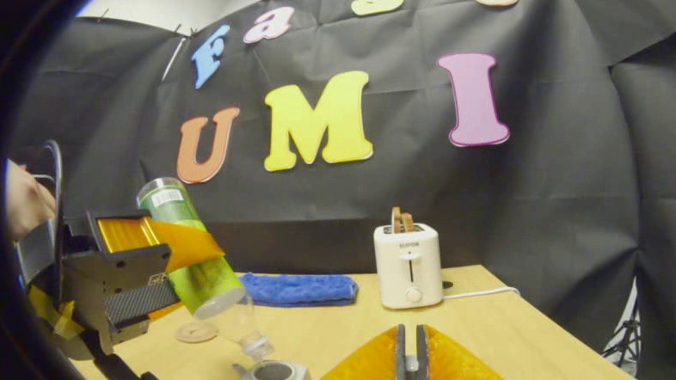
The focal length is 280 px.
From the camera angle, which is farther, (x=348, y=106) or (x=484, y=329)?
(x=348, y=106)

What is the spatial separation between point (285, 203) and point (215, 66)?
0.84 meters

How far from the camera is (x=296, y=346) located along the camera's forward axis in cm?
37.7

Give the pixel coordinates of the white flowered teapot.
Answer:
(273, 376)

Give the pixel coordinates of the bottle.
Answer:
(208,288)

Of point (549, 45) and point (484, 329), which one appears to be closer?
point (484, 329)

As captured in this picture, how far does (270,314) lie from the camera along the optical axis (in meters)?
0.52

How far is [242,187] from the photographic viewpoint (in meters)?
0.87

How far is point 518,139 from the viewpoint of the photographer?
60.2cm

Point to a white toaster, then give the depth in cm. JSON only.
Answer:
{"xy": [408, 267], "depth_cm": 48.2}

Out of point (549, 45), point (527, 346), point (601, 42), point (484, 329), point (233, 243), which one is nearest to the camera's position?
point (527, 346)

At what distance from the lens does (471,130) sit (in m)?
0.64

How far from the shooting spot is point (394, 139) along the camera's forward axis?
73.8 centimetres

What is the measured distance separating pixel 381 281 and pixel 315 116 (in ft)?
1.90

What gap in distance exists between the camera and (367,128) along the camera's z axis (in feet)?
2.53

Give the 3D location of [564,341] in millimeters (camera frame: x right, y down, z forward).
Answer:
(293, 242, 227)

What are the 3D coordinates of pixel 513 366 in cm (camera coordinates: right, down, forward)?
(19.6, 25.0, 22.0)

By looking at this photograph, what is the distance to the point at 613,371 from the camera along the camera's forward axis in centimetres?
11.8

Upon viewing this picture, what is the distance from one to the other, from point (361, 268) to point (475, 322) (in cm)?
41.6

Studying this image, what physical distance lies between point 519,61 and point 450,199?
1.676 ft
